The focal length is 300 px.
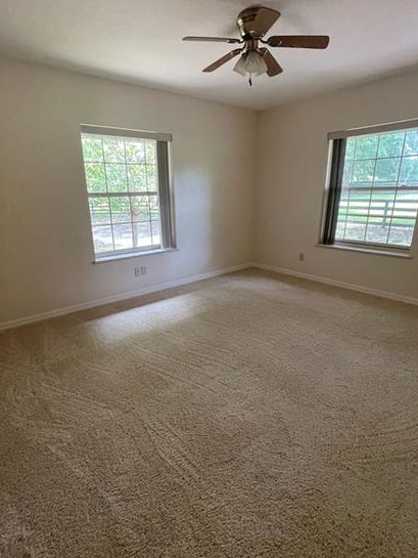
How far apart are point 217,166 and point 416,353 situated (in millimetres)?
3319

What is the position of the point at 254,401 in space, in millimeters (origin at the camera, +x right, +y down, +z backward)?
(295, 801, -1955)

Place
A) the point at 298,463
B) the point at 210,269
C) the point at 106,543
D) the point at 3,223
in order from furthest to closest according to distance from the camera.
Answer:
the point at 210,269, the point at 3,223, the point at 298,463, the point at 106,543

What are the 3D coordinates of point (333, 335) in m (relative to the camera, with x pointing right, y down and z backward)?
(1.16, 0.53, -2.83)

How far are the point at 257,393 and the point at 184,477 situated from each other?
2.52ft

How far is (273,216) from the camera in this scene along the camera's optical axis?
15.9 feet

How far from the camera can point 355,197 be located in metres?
3.99

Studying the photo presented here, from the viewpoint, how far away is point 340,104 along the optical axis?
12.4 ft

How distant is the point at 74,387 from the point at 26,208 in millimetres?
1871

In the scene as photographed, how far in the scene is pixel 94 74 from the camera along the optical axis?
302cm

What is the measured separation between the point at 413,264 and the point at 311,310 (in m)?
1.32

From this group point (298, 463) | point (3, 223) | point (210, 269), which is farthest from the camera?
point (210, 269)

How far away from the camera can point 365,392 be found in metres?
2.05

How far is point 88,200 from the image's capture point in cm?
326

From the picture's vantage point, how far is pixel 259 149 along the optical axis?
4.81m

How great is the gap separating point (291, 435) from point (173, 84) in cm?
362

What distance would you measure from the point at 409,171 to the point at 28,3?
379cm

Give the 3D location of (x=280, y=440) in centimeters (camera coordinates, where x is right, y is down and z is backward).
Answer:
(39, 89, -166)

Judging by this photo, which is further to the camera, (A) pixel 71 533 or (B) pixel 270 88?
(B) pixel 270 88

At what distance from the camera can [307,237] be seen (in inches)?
176

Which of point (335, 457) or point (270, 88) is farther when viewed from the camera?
point (270, 88)

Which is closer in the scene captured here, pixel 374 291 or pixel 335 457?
pixel 335 457

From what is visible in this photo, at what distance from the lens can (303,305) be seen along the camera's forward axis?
3.53m
